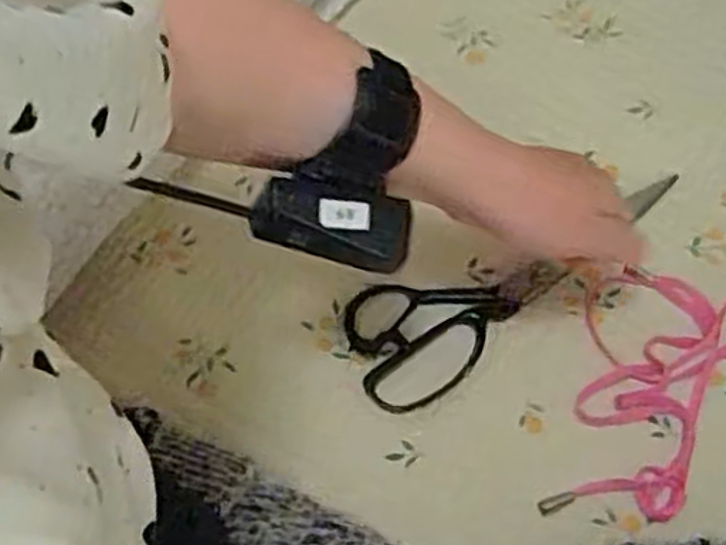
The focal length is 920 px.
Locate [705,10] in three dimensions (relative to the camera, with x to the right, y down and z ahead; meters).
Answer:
(0.247, -0.188, 0.656)

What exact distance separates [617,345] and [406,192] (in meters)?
0.179

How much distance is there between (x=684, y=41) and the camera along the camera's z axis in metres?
0.643

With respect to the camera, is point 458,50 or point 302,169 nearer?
point 302,169

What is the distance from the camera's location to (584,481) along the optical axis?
1.591 feet

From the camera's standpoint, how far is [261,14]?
389 millimetres

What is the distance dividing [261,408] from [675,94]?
349mm

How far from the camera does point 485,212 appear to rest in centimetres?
45.4

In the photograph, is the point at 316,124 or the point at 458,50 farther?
the point at 458,50

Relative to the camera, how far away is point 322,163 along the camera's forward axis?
416mm

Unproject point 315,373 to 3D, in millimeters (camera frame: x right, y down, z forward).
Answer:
(-27, 60, 538)

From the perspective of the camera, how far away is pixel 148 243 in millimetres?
562

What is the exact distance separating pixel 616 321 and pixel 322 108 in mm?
235

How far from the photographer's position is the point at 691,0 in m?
0.661

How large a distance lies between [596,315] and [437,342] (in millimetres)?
97

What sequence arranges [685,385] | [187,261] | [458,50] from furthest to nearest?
[458,50]
[187,261]
[685,385]

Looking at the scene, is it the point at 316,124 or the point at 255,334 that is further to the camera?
the point at 255,334

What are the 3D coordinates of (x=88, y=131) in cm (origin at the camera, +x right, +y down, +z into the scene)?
(-7.1, -3.7, 25.0)

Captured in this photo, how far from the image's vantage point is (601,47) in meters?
0.647

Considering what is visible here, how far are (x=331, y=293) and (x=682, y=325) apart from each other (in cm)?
21.2

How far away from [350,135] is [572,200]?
0.123m

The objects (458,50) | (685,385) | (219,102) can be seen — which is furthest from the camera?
(458,50)

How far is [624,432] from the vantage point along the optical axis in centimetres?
49.6
